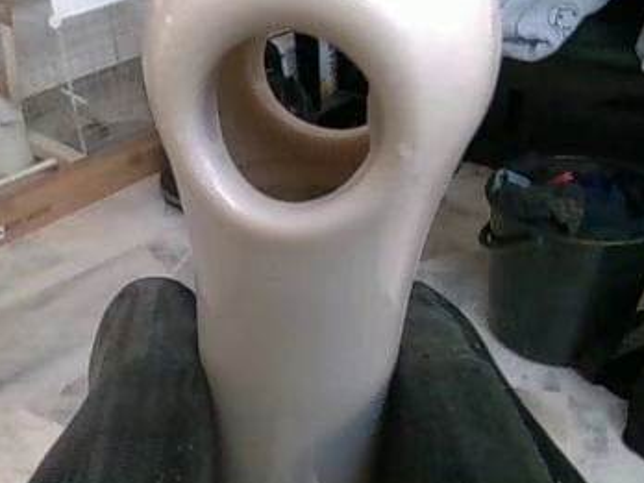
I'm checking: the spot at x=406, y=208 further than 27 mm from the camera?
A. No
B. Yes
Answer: B. Yes
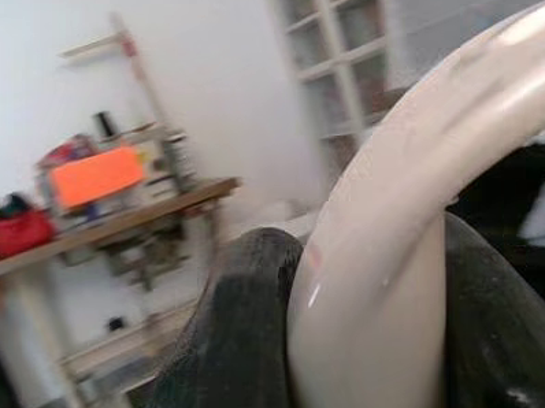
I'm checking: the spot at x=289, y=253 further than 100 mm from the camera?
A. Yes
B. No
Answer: B. No
